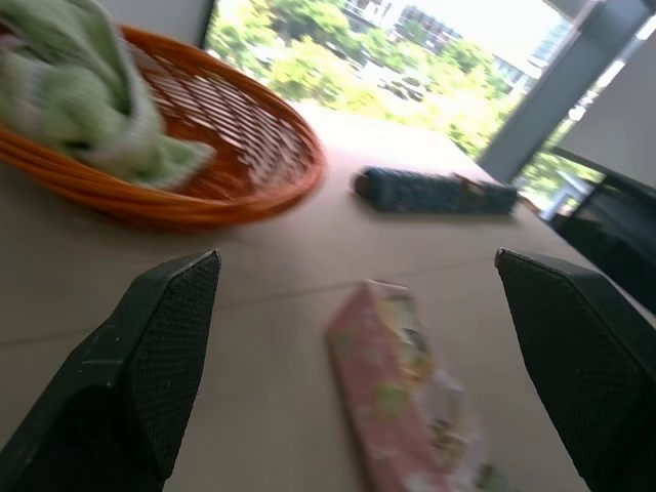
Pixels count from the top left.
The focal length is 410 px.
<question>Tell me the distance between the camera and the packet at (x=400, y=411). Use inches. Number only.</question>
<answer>9.0</answer>
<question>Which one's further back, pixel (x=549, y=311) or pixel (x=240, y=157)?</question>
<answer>pixel (x=240, y=157)</answer>
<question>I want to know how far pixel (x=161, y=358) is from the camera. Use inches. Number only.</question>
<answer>2.6</answer>
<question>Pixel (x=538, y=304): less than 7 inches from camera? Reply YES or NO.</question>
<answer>YES</answer>
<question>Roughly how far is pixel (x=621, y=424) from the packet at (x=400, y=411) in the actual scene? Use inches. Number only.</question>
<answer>7.1</answer>
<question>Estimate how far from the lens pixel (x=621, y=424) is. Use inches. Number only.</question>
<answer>2.4</answer>
